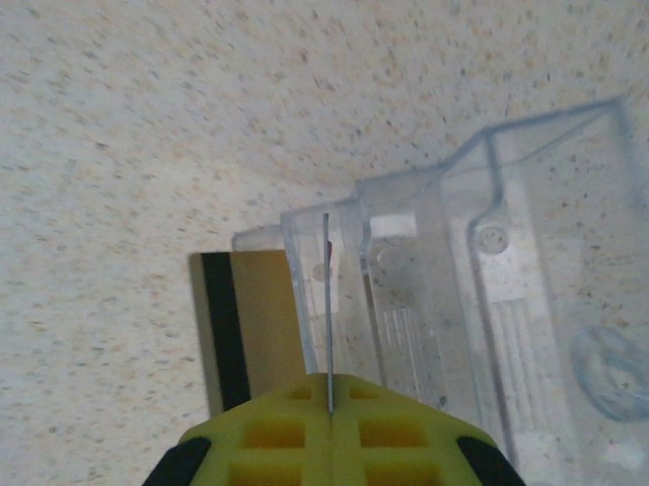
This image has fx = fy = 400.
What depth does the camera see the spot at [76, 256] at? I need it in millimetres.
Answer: The spot at [76, 256] has a depth from the camera of 188 millimetres.
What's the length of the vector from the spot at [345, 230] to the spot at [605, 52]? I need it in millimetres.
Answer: The spot at [605, 52] lies at a distance from the spot at [345, 230] of about 128 millimetres.
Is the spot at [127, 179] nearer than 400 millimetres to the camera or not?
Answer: yes
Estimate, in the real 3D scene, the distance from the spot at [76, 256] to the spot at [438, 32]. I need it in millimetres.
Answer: distance from the spot at [76, 256] to the spot at [438, 32] is roughly 194 millimetres
